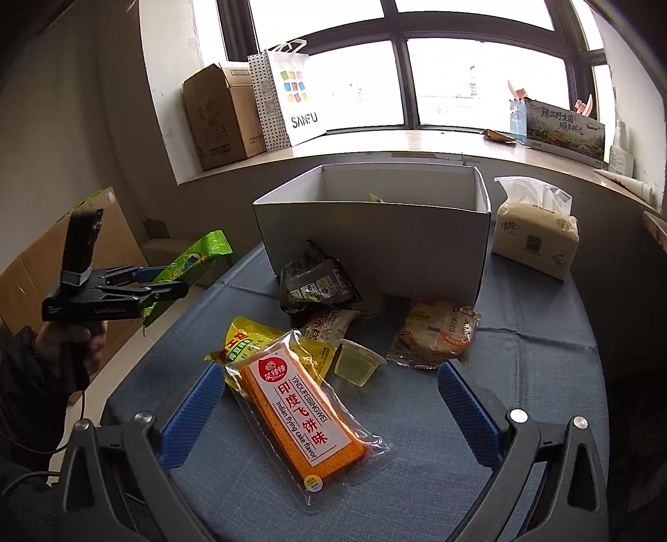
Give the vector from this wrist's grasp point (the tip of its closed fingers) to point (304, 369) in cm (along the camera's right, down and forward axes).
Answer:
(-2.3, 3.6, 9.3)

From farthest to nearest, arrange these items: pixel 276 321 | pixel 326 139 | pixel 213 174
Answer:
pixel 326 139 > pixel 213 174 > pixel 276 321

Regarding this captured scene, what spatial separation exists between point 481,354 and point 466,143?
54.6cm

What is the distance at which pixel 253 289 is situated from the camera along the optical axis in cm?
37.7

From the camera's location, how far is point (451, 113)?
2.428 ft

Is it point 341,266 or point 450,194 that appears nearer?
point 341,266

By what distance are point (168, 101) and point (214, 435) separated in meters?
1.041

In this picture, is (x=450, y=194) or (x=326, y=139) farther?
(x=326, y=139)

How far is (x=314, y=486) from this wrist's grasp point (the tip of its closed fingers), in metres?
0.111

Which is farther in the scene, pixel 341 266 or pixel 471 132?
pixel 471 132

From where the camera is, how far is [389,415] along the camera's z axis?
19.6 cm

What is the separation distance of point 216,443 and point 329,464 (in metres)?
0.112

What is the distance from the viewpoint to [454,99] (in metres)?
0.693

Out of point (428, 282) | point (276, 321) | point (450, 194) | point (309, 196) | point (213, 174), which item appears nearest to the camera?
point (428, 282)

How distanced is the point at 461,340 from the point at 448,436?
0.091 metres

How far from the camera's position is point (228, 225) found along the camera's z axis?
31.35 inches

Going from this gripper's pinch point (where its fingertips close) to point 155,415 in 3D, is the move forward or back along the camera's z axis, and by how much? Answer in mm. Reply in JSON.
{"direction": "back", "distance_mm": 65}

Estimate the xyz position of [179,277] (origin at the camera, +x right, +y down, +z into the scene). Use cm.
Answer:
(-16.8, -1.3, 25.4)

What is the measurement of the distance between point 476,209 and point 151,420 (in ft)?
1.419

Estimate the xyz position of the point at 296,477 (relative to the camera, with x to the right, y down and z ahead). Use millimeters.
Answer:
(-25, 149, 162)

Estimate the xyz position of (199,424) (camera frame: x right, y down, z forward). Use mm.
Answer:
(-49, 52, 80)

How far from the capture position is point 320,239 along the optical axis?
308 mm

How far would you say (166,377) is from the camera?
0.263 meters

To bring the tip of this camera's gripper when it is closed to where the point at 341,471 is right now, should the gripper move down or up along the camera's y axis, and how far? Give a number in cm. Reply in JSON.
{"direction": "down", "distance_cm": 10.1}

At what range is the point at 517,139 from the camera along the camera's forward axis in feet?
1.835

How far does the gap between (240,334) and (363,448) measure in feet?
0.587

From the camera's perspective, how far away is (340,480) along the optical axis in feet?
0.510
